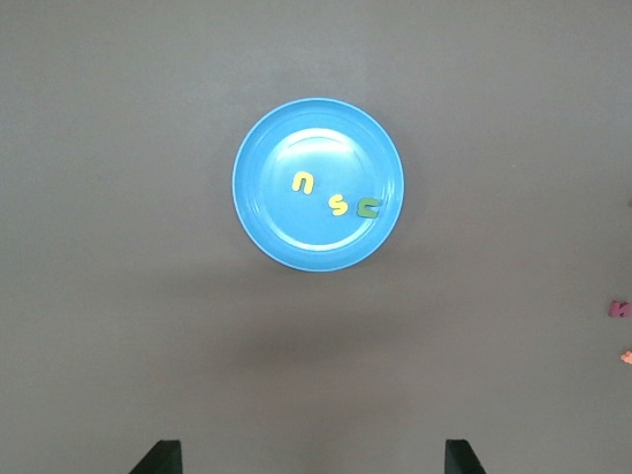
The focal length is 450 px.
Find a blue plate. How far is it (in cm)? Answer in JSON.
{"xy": [318, 177], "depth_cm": 53.2}
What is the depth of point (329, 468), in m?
0.64
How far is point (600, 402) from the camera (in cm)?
65.3
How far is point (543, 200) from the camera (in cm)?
56.9
